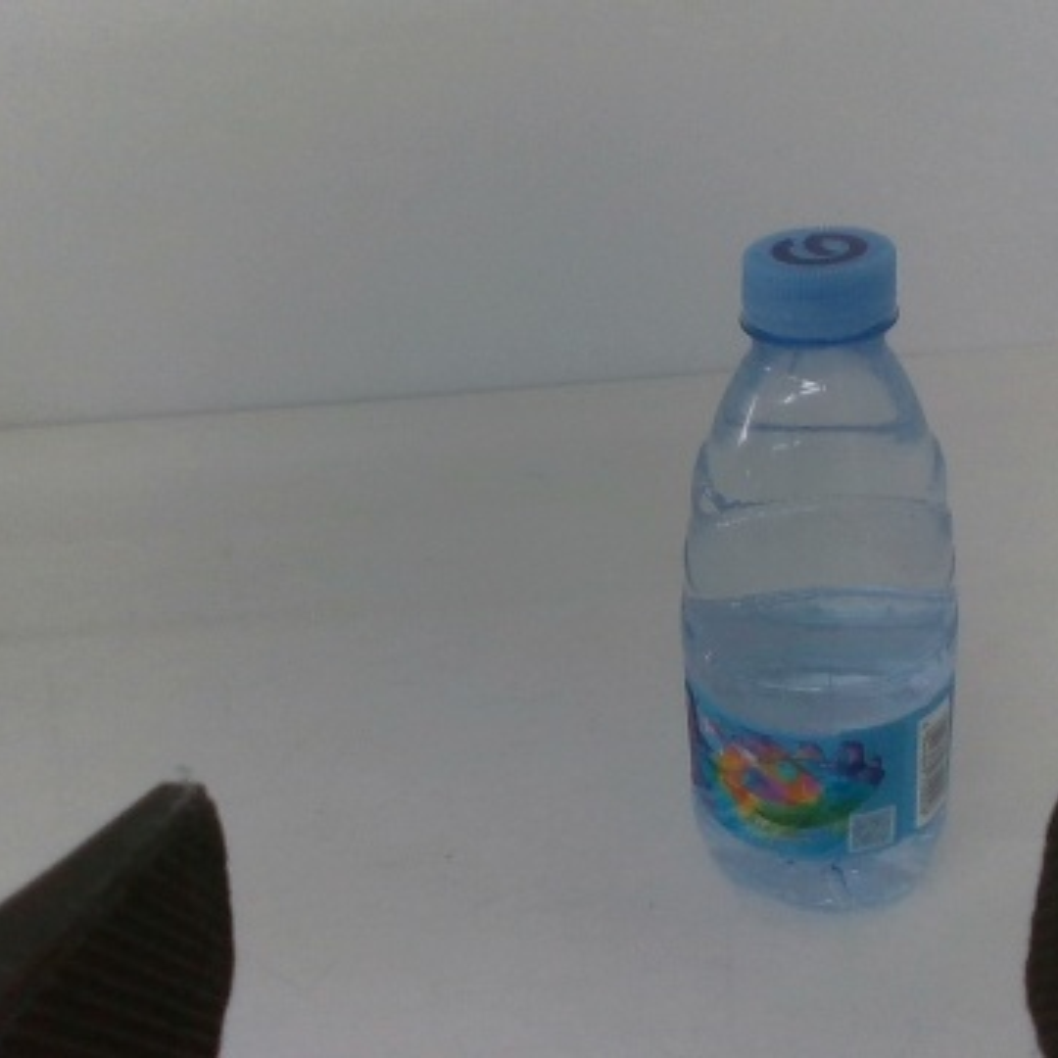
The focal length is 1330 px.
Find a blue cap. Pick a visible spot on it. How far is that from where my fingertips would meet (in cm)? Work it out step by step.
Where the fingertips would meet: at (635, 880), depth ≈ 11.9 cm
Blue cap: at (818, 268), depth ≈ 25.3 cm
Ahead = object depth − fingertip depth = 25.3 − 11.9 = 13.4 cm
Right of the fingertips ≈ 4.2 cm
Down from the fingertips ≈ -8.0 cm
Distance = √(ahead² + right² + down²) = √(13.4² + 4.2² + (-8.0)²) = 16.2 cm
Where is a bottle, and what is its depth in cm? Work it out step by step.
Location: (818, 612)
Edges: (686, 567), (953, 567)
Span in pixels = 953 − 686 = 267 px
True span ≈ 5.8 cm
Distance = focal length × true span / span in pixels = 1330 × 5.8 / 267 = 28.9 cm
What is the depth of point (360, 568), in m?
0.50
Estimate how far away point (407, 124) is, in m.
0.58
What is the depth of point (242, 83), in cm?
57.5
